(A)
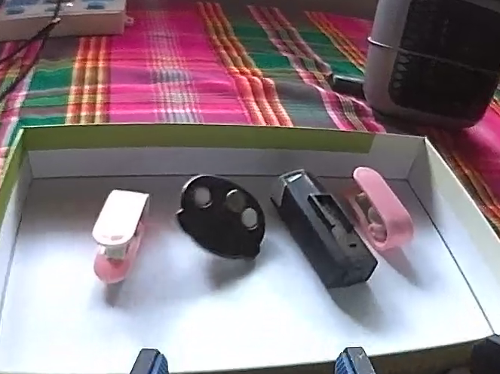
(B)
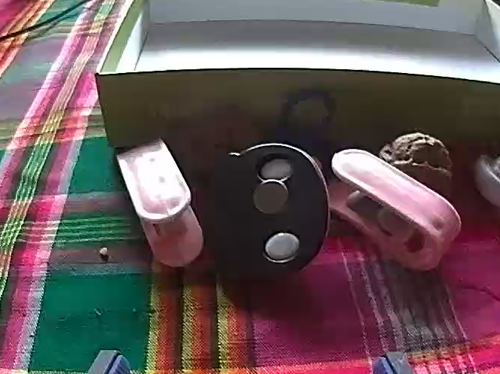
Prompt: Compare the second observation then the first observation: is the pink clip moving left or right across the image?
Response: left

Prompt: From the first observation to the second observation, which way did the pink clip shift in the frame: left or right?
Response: right

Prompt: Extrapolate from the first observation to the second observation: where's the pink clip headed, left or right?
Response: right

